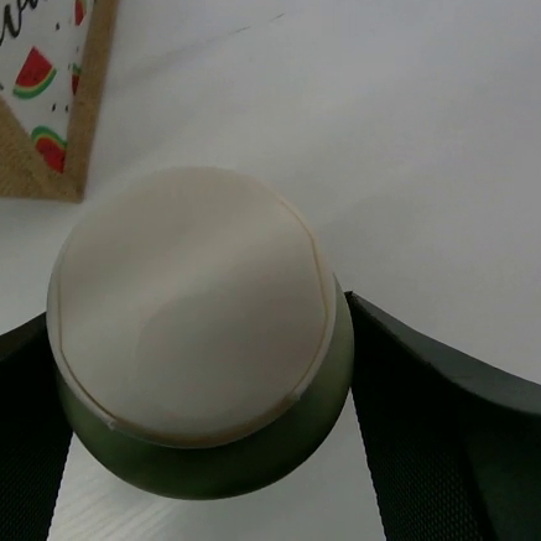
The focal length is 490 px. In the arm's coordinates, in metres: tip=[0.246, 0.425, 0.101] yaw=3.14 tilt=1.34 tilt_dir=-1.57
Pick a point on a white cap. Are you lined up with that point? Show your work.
White cap: pixel (193, 320)
Spot straight below the gripper: (218, 301)
Gap right in the image ≈ -0.004 m
Gap up in the image ≈ -0.024 m
Image right, in the arm's axes = (cos(yaw), sin(yaw)) = (cos(3.14), sin(3.14)) = (-1.000, 0.002)
Image up, in the arm's axes = (-sin(yaw), cos(yaw)) = (-0.002, -1.000)
Move = gap right × image right + gap up × image up = -0.004 × (-1.000, 0.002) + (-0.024) × (-0.002, -1.000) = (0.004, 0.024) m
New position = tip + move = (0.246, 0.425) + (0.004, 0.024) = (0.250, 0.449) m
Length of the move = √(0.004² + 0.024²) = 0.024 m
Lined up (within 0.02 m)? 0.024 ≥ 0.02, so no
